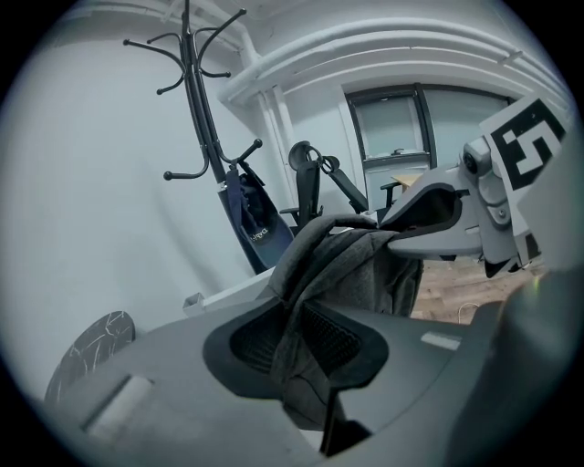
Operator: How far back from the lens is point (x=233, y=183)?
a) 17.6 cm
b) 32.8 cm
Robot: b
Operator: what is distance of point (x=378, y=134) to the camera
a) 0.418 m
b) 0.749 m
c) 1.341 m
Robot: c
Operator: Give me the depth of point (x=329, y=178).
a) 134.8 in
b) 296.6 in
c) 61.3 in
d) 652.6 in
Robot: c
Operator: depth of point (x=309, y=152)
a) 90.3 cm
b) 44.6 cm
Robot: a
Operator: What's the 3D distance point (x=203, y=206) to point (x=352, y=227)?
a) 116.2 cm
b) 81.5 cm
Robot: a
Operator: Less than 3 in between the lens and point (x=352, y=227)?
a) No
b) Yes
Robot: a
